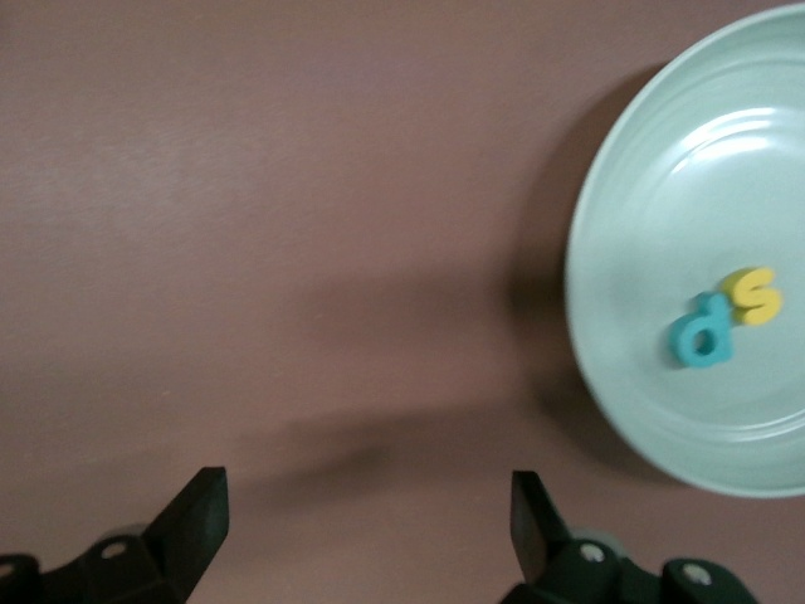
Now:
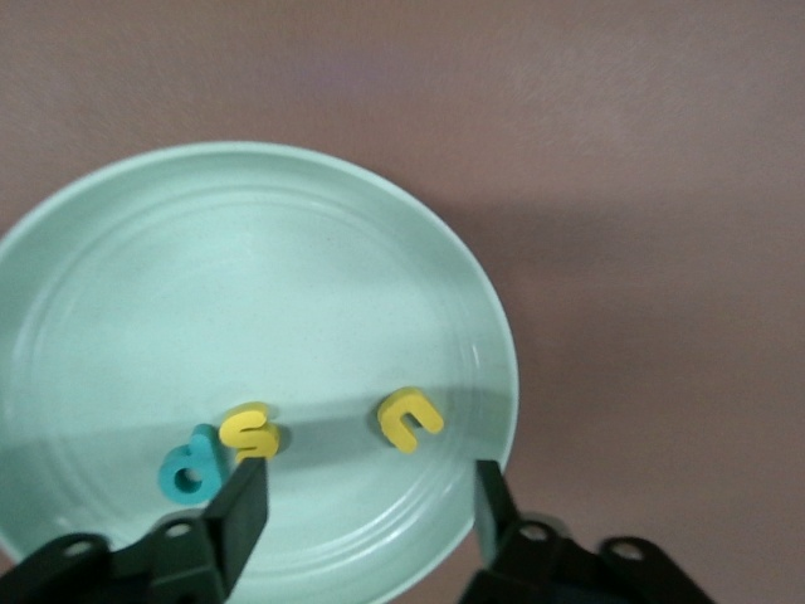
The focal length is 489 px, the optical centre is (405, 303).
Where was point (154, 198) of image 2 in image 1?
[698, 74]
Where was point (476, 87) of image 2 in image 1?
out of view
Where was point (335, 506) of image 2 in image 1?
out of view
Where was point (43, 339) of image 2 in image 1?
[602, 211]
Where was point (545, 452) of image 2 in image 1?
out of view
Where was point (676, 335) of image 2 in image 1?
out of view
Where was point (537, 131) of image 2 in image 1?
out of view
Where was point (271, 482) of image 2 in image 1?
[761, 347]
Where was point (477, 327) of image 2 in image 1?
out of view
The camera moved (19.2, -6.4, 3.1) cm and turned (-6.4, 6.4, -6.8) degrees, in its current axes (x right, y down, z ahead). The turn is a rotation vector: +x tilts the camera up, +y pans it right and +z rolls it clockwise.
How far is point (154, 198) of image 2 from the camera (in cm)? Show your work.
In image 1: (698, 74)
Lens distortion: small
Corrected for the turn = (698, 74) rotated by (6.4, -6.4, 6.8) degrees = (669, 55)
Parallax in x = 669 - 154 = 515 px
Pixels from centre = 669 - 405 = 264 px
Depth = (focal length * move right - pixels from centre * move ahead) / parallax = (489 * 19.2 - 264 * 3.1) / 515 = (9388.8 - 818.4) / 515 = 8570.4 / 515 = 16.6 cm
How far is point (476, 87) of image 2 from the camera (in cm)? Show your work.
In image 1: out of view, so can't triangulate
Estimated depth ≈ 18.3 cm
